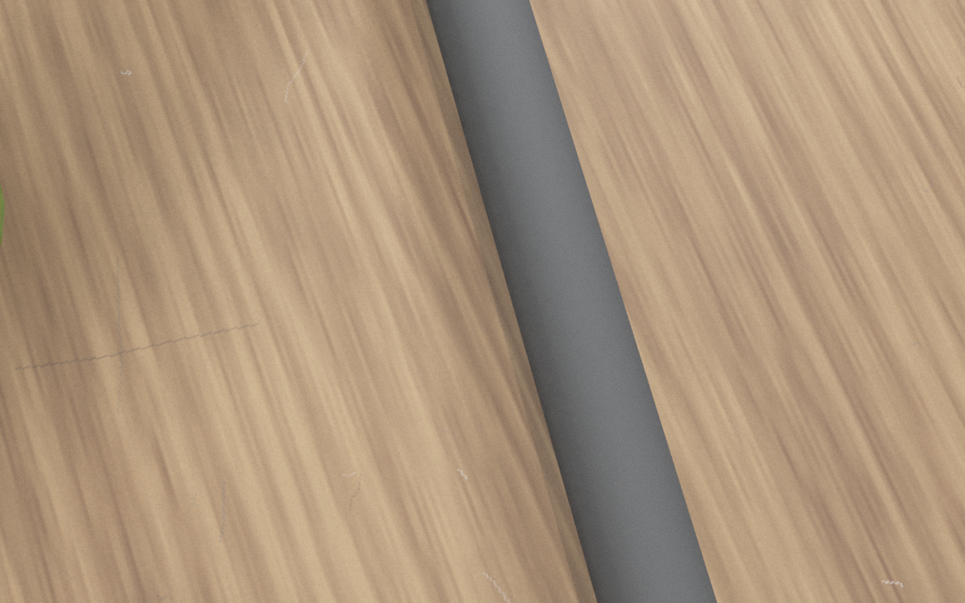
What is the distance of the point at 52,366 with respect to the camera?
26.5 centimetres

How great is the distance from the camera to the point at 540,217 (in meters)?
0.250

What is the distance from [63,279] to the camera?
271 millimetres

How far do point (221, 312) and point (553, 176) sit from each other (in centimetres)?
8.7

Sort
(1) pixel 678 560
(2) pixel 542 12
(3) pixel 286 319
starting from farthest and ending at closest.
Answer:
(2) pixel 542 12 > (3) pixel 286 319 > (1) pixel 678 560

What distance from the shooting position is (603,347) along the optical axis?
242 mm

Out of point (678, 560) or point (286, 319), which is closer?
point (678, 560)

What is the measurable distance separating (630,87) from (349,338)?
9.7cm

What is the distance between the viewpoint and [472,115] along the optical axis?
10.33 inches

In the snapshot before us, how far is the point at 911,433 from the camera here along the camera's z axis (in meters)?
0.264

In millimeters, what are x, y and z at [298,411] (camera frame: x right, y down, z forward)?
(-43, 26, 263)

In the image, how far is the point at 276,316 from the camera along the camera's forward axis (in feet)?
0.884

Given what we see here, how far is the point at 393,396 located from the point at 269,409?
0.029m

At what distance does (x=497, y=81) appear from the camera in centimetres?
25.9

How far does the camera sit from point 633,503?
0.766ft

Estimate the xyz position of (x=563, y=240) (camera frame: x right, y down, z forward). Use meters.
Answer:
(0.018, -0.014, 0.249)

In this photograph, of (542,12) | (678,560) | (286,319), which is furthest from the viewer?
(542,12)

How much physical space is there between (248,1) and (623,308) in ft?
0.425

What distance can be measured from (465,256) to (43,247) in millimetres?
104

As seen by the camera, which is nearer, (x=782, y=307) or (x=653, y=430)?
(x=653, y=430)

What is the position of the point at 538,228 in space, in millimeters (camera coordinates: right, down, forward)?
(13, -16, 250)

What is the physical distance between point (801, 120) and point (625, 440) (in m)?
0.103

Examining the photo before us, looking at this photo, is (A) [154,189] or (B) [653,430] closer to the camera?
(B) [653,430]
